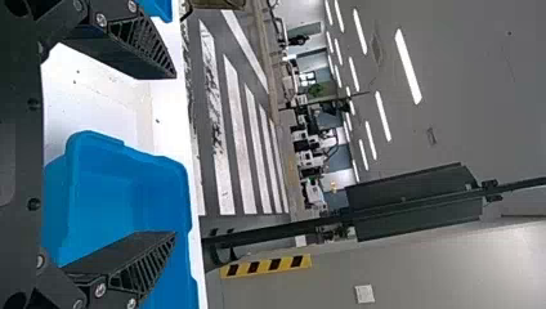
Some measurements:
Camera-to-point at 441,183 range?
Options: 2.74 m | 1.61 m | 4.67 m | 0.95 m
1.61 m
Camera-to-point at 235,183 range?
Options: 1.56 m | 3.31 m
3.31 m
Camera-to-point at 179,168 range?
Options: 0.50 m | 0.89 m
0.50 m
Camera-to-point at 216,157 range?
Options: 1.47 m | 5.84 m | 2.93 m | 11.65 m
2.93 m
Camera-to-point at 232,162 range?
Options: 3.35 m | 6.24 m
3.35 m
